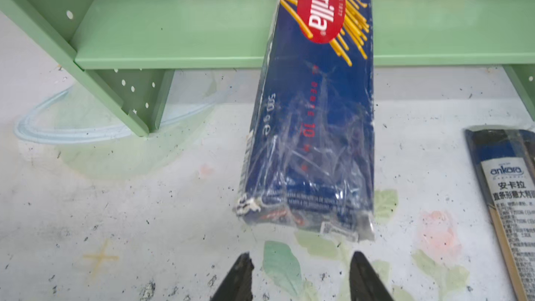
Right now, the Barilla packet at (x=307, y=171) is 4 centimeters from the gripper tips.
